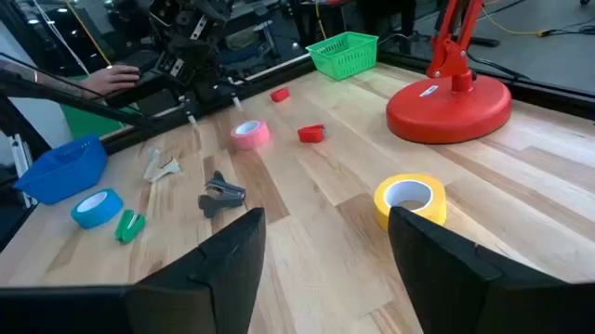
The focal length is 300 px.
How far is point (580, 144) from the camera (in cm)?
28.8
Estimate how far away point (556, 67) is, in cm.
207.7
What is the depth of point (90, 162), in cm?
54.3
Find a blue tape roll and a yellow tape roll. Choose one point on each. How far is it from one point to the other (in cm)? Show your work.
Blue tape roll: at (98, 208), depth ≈ 42.3 cm
Yellow tape roll: at (405, 186), depth ≈ 28.0 cm
Difference across the image ≈ 38.8 cm
Depth difference = 42.3 − 28.0 = 14.3 cm
Total distance = √(difference across the image² + depth difference²) = √(38.8² + 14.3²) = 41.4 cm
